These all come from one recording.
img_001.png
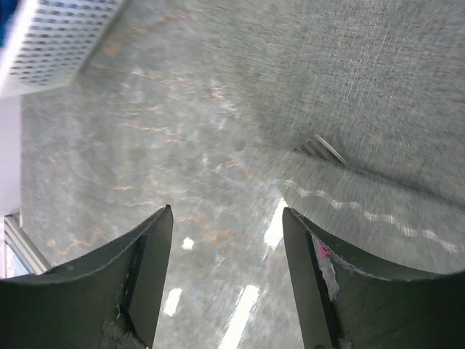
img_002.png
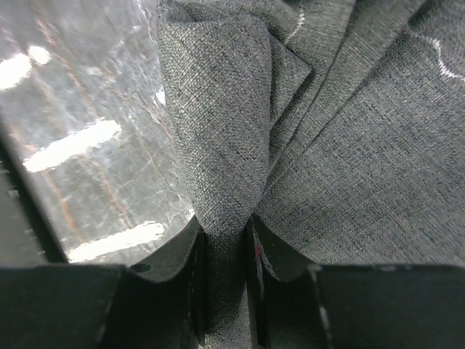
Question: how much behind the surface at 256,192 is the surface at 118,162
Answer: 2.2 in.

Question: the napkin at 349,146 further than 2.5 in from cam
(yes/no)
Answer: Yes.

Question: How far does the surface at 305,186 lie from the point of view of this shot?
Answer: 5.5 in.

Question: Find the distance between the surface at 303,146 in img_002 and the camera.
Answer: 5.3 in.

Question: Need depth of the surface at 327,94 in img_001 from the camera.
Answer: 8.1 in.

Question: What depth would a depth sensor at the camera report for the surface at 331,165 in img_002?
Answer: 5.3 in.

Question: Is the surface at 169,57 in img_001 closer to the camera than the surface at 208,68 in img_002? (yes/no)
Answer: No.

